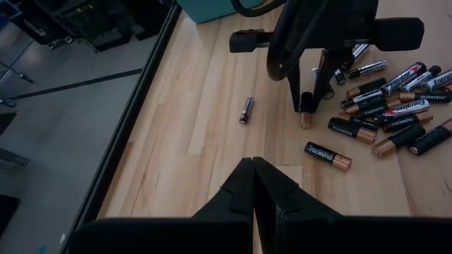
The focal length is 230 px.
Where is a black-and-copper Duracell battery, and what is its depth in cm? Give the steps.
Location: (318, 151)
Edges: (305, 146), (350, 166)
Apparent span = √((350 − 305)² + (166 − 146)²) = 49 px
Real span ≈ 4.9 cm
Distance from the camera = focal length × real span ÷ apparent span = 230 × 4.9 ÷ 49 = 23.0 cm
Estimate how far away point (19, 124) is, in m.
2.542
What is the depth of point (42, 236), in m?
1.525
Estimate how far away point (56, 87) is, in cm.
267.9
